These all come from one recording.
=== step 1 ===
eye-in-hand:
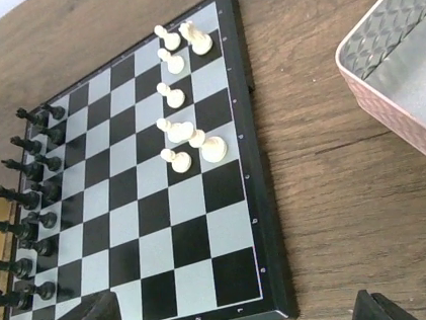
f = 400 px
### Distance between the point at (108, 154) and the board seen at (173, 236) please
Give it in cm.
11.7 cm

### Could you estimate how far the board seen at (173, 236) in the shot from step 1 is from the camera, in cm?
28.5 cm

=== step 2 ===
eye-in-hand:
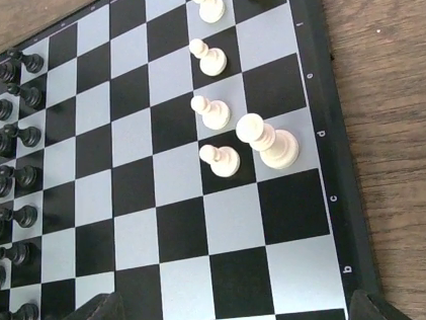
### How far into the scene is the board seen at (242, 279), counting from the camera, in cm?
18.9 cm

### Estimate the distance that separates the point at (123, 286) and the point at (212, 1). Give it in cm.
17.2 cm

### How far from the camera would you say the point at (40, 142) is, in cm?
29.4 cm

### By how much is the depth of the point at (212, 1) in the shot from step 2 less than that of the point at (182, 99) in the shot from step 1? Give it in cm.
9.5 cm

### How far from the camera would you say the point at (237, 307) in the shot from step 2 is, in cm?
18.7 cm

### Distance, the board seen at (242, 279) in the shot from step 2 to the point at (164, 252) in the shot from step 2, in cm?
4.9 cm

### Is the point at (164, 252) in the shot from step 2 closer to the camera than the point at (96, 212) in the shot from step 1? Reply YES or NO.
YES

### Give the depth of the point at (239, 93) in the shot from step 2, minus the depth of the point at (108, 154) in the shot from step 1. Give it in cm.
-14.5 cm

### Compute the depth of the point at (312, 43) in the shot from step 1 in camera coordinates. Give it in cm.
29.7 cm

